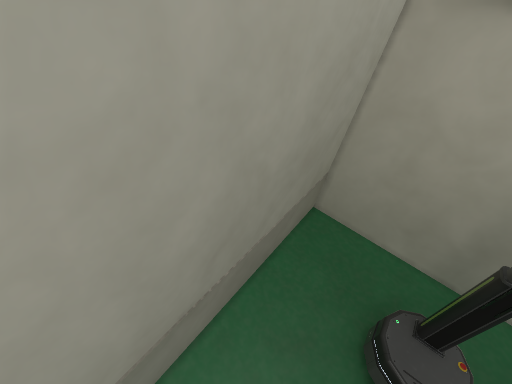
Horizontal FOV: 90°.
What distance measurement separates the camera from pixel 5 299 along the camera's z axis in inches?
17.30

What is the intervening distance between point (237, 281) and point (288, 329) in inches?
18.22

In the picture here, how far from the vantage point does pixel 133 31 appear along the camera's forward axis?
0.385m

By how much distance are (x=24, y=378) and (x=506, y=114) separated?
92.19 inches

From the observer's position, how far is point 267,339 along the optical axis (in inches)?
63.29

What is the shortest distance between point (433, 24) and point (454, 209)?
1.242m

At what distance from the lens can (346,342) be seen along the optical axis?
5.513ft

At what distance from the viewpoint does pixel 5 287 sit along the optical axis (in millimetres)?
428

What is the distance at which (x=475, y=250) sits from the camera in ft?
6.264

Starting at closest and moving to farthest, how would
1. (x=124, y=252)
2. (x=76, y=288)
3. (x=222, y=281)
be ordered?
(x=76, y=288) < (x=124, y=252) < (x=222, y=281)

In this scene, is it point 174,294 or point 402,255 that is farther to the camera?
point 402,255

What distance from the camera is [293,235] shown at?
2.294 m

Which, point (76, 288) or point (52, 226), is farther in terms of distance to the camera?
point (76, 288)

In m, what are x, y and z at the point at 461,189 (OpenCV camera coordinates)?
(1.439, -0.018, 1.785)

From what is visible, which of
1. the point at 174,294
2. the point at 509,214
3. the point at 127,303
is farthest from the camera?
the point at 509,214

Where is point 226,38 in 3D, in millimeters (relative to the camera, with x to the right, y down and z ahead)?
(-62, -325, 540)

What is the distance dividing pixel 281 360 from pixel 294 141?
1.296 m

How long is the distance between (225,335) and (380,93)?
1933 mm

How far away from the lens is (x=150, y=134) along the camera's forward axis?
508 mm

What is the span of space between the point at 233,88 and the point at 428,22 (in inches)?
61.33

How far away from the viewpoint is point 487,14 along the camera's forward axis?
1352 millimetres

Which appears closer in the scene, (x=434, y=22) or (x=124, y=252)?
(x=124, y=252)

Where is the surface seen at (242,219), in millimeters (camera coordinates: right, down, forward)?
(-62, 127, 1178)
